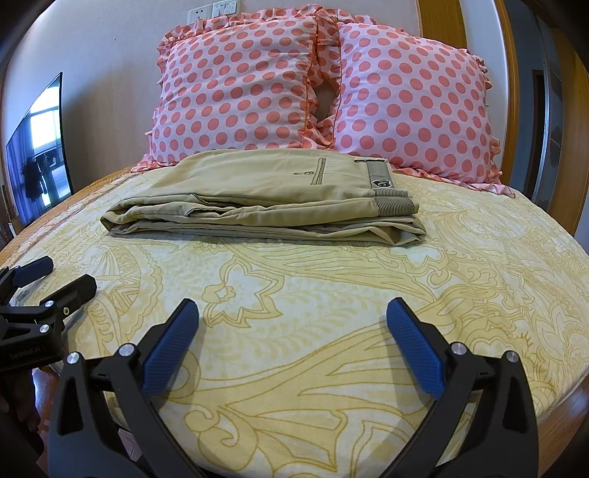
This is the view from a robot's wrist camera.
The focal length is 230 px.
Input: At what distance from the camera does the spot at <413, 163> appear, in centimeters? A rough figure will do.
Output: Approximately 38 cm
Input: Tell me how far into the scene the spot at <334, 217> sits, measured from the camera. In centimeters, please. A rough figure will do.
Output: Approximately 17 cm
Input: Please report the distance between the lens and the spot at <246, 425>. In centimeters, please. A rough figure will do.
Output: Approximately 6 cm
